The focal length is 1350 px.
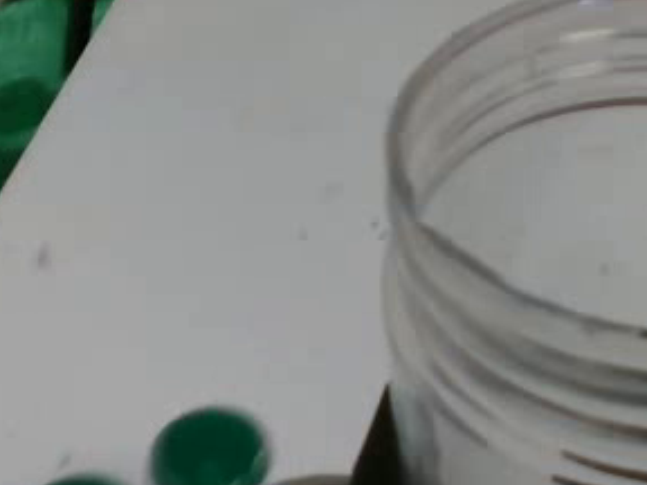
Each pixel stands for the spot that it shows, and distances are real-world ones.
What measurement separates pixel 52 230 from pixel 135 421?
14.4 cm

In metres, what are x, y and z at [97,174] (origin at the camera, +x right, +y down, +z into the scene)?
(-0.117, -0.036, 0.710)

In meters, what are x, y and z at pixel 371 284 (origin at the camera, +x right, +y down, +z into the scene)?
(0.022, 0.019, 0.627)

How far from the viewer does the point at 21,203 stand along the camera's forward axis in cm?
69.3

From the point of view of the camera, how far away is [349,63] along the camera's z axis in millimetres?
786

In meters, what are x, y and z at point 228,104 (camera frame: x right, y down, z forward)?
(-0.053, -0.077, 0.758)

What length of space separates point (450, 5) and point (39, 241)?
31.0 centimetres

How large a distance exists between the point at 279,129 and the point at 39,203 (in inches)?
5.27

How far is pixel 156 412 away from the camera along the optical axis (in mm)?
570

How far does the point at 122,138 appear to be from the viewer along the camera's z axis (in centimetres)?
73.7

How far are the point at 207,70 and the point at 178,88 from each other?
0.02m

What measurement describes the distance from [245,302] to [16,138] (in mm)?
356

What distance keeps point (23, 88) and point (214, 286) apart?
336 millimetres

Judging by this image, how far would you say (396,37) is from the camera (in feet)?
2.65

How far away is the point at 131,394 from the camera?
581 mm

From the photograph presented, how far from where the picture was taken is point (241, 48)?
0.81 meters

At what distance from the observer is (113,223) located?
2.218 feet

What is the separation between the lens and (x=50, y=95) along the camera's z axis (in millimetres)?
916
